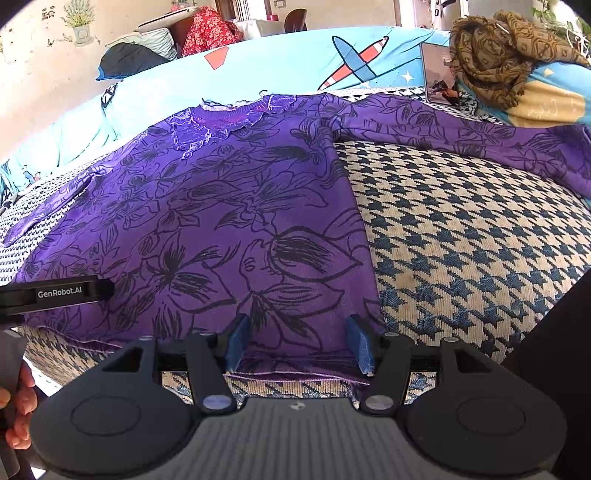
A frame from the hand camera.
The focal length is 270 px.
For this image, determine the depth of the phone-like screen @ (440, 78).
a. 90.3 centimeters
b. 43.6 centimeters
b
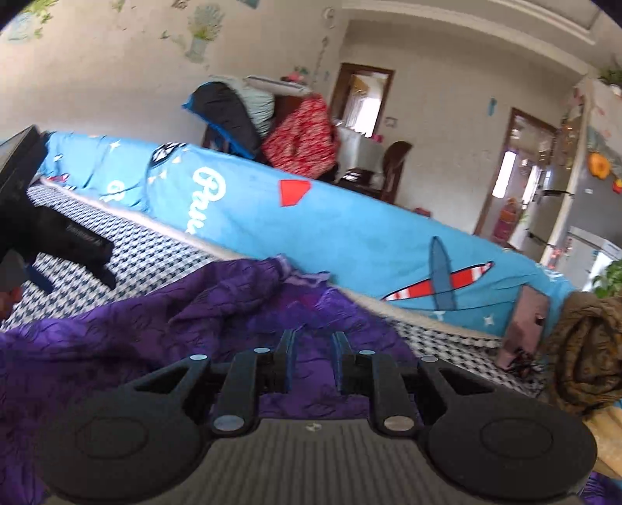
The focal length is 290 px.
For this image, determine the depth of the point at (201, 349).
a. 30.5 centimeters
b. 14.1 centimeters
a
